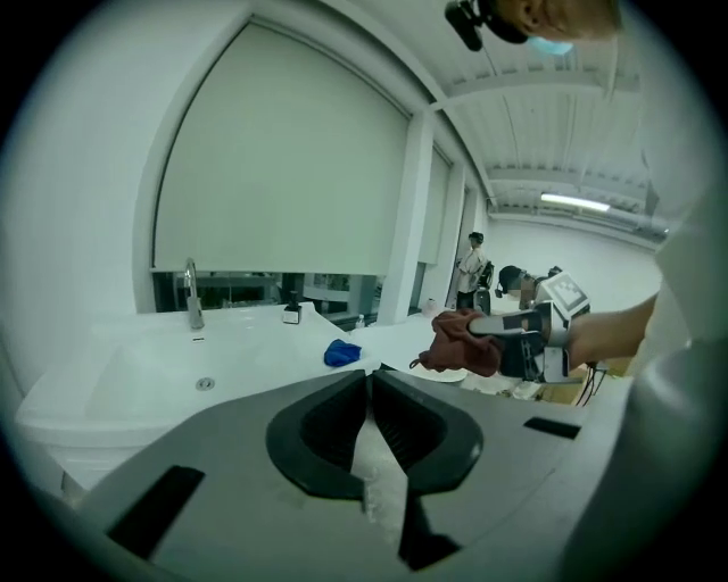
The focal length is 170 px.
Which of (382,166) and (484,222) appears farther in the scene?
(484,222)

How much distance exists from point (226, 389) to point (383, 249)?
131.1cm

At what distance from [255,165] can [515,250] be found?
3975 millimetres

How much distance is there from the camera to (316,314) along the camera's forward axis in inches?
30.54

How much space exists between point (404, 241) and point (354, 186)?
58.4 cm

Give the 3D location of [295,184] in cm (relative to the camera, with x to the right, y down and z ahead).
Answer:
(-38.4, -56.3, 80.1)

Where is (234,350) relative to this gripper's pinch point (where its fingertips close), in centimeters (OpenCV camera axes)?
(-42.2, 14.0, 33.6)

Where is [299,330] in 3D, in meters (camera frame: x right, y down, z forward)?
(-0.260, 0.160, 0.633)

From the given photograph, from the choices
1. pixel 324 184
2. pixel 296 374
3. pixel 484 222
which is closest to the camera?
pixel 296 374

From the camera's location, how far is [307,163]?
808 mm

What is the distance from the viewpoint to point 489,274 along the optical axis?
80.11 inches

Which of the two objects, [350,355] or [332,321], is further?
[332,321]

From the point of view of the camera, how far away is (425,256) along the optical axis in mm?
1884

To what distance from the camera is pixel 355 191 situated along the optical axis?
1070 mm

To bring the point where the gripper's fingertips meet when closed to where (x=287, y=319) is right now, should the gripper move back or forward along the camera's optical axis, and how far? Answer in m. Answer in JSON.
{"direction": "forward", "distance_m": 0.559}

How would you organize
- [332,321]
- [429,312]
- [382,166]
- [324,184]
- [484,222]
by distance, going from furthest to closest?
[484,222] > [429,312] > [332,321] > [382,166] > [324,184]

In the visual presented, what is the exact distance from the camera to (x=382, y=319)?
60.62 inches

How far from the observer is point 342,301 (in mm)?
1897

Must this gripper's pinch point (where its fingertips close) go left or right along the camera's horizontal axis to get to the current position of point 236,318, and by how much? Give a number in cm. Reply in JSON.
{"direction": "left", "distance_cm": 53.4}

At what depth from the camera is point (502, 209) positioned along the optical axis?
2757mm

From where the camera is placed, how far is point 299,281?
1.00m

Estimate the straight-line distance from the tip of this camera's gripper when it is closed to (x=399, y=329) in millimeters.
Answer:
1336

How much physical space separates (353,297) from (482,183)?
2.85m

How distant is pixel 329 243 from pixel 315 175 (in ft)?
1.36

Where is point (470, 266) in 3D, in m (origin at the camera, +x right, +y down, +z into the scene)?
(1.400, -0.307, 2.105)

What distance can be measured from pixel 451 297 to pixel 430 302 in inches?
18.43
